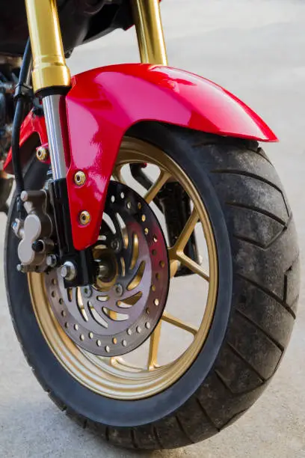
**How far is the brake caliper at (34, 233) located from the brake disc rotor at (118, 280)?
A: 56 millimeters B: 123 millimeters C: 26 millimeters**
B

**What's the minimum gripper opening that fits around the brake disc rotor?
A: 451 millimeters B: 206 millimeters**
B

**What depth does the camera see the red front fender at?
A: 1776 millimeters B: 1125 millimeters**
B

**How far away does the brake caliper sit from the point where this was shot?
A: 1195 millimeters B: 2231 millimeters**
A

